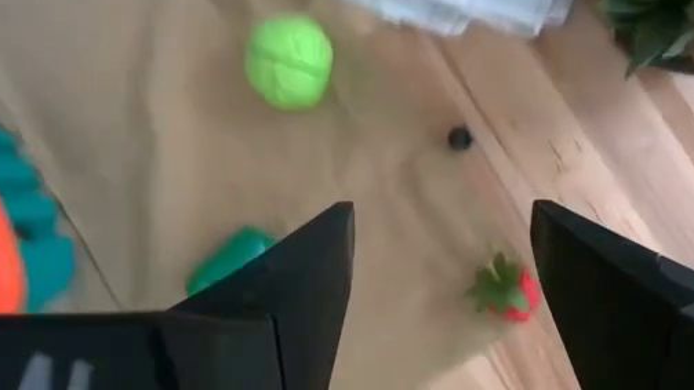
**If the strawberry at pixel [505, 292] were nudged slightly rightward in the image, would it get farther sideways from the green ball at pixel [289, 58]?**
yes

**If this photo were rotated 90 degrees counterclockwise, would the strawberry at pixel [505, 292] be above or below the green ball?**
above

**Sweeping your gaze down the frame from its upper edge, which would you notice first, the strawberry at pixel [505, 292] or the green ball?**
the green ball

